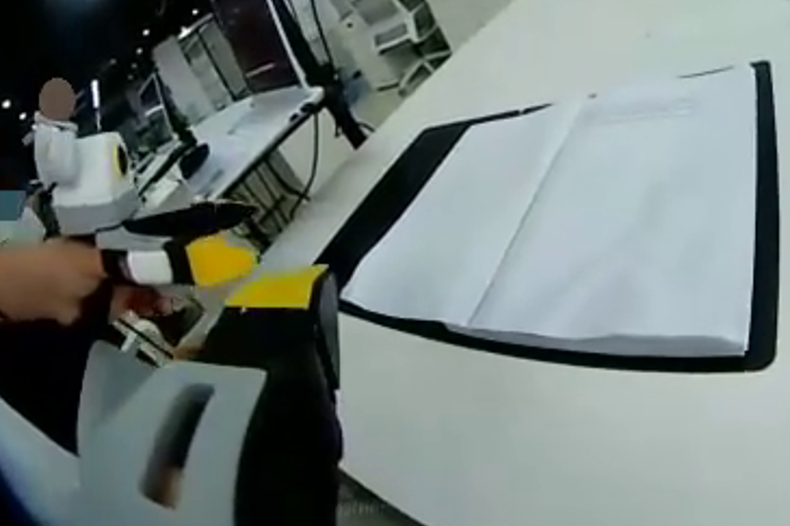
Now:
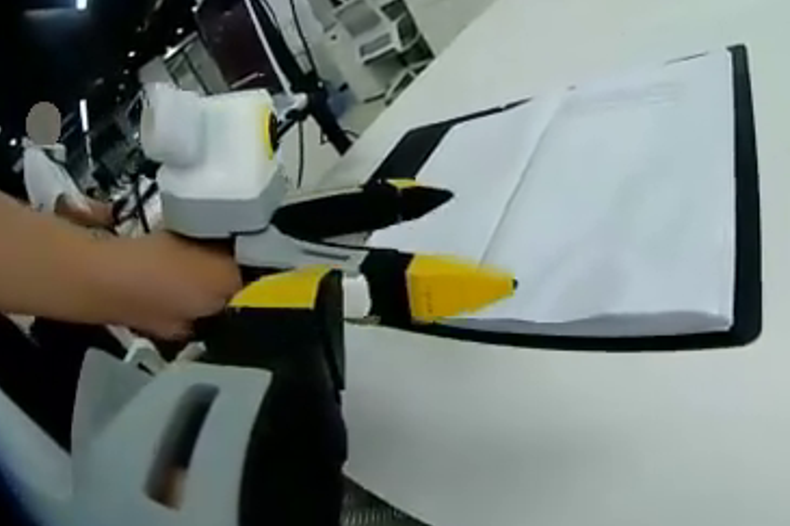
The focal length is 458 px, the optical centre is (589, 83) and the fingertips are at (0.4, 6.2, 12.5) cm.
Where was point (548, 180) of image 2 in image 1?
[567, 192]
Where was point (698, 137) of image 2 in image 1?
[719, 154]
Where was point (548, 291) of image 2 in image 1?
[565, 306]
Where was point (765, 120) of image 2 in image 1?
[786, 140]
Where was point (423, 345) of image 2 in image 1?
[428, 351]
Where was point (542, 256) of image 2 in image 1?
[559, 270]
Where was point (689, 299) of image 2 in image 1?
[706, 323]
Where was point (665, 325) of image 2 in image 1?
[681, 347]
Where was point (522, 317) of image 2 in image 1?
[537, 331]
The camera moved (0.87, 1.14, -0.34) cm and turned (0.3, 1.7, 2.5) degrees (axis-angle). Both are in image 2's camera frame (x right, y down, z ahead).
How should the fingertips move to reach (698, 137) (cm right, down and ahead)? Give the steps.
Match in image 1: (719, 154)
Lens distortion: too large to triangulate
Estimated depth ≈ 34.8 cm
Right of the camera ≈ 8.5 cm
Down from the camera ≈ 4.2 cm
Offset = (right, down, depth) - fingertips = (8.5, 4.2, 34.8) - (0.4, 6.2, 12.5) = (8.1, -2.0, 22.3) cm
Between the fingers? no
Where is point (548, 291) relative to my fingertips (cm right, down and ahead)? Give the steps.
Match in image 1: (565, 306)
Lens distortion: too large to triangulate
Estimated depth ≈ 27.0 cm
Right of the camera ≈ -2.6 cm
Down from the camera ≈ 13.3 cm
Offset = (right, down, depth) - fingertips = (-2.6, 13.3, 27.0) - (0.4, 6.2, 12.5) = (-3.0, 7.1, 14.5) cm
Between the fingers? no
